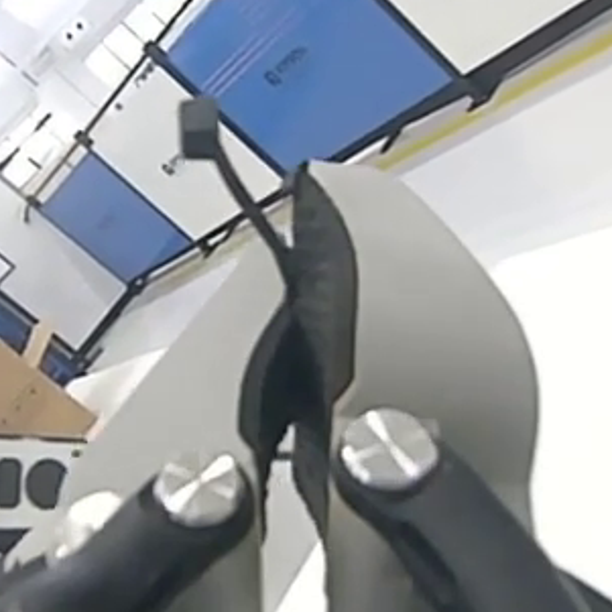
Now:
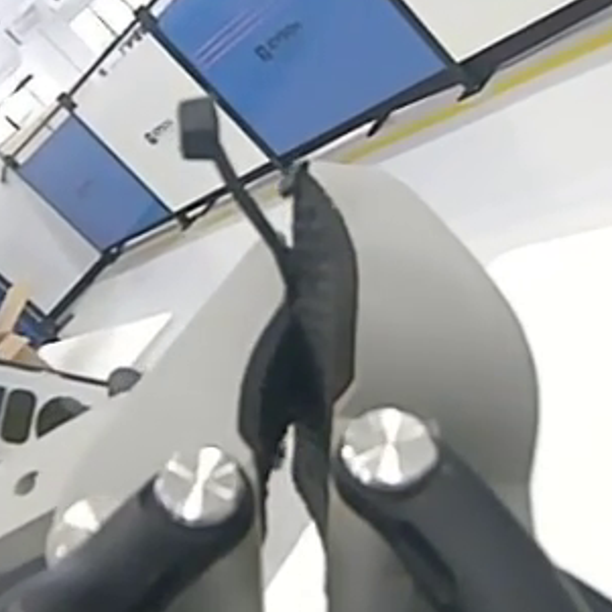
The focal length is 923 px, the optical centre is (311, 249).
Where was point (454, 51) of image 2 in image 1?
[459, 64]
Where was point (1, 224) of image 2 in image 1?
[26, 263]
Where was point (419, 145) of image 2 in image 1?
[431, 159]
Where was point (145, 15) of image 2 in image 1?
[155, 48]
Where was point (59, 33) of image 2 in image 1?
[74, 71]
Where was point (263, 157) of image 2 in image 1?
[276, 178]
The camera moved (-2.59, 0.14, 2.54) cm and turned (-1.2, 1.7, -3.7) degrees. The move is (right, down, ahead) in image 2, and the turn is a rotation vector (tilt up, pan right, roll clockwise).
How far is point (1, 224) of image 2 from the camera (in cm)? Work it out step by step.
In image 1: (26, 263)
Lens distortion: small
Corrected for the turn = (26, 263) rotated by (1.2, -1.7, 3.7) degrees = (-4, 224)
Shift in x = -4 - 1 = -5 px, too small to triangulate
Estimated depth: about 554.8 cm
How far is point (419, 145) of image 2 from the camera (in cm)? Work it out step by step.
In image 1: (431, 159)
Lens distortion: small
Corrected for the turn = (431, 159) rotated by (1.2, -1.7, 3.7) degrees = (410, 147)
Shift in x = 410 - 419 = -9 px, too small to triangulate
Estimated depth: about 325.7 cm
